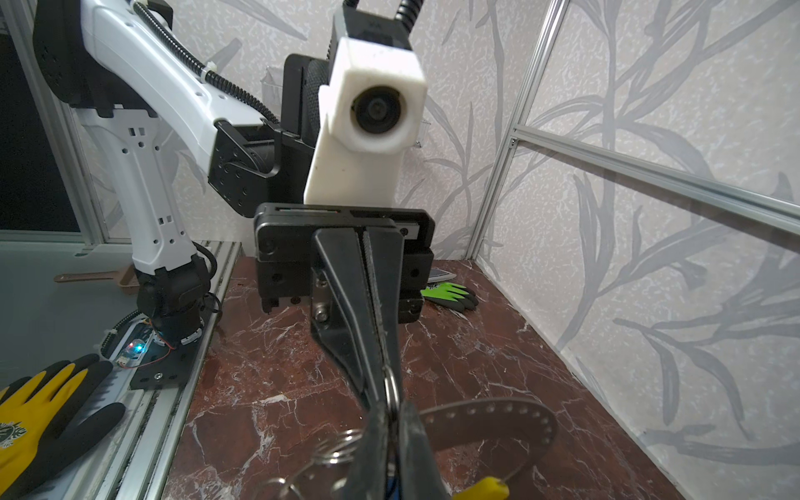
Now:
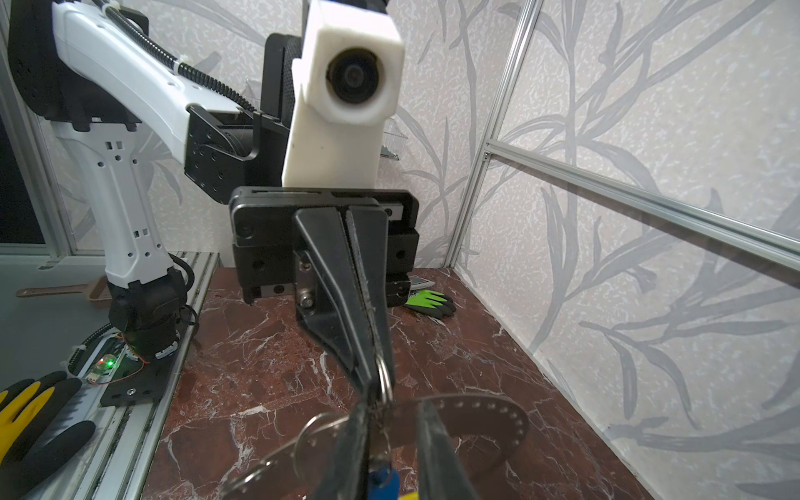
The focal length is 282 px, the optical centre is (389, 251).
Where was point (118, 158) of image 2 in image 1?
[141, 144]
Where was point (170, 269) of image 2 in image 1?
[194, 256]
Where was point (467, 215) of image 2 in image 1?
[491, 205]
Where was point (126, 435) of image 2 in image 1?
[154, 418]
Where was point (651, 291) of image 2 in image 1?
[699, 287]
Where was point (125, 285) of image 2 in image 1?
[152, 272]
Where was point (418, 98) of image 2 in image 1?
[441, 82]
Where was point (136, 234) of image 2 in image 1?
[161, 221]
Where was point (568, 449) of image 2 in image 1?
[599, 454]
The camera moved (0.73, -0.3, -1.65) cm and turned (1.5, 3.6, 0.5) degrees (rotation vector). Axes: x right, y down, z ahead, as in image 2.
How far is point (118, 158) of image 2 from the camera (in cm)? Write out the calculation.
In image 1: (141, 144)
Lens distortion: small
Corrected for the turn = (141, 144) rotated by (-1.5, -3.6, -0.5) degrees = (109, 149)
Parallax in x = 109 − 118 = -9 px, too small to triangulate
Estimated depth ≈ 33.9 cm
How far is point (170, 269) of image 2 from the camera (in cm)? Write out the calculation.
In image 1: (194, 256)
Lens distortion: small
Corrected for the turn = (194, 256) rotated by (-1.5, -3.6, -0.5) degrees = (166, 266)
Parallax in x = 166 − 170 = -4 px, too small to triangulate
Estimated depth ≈ 43.0 cm
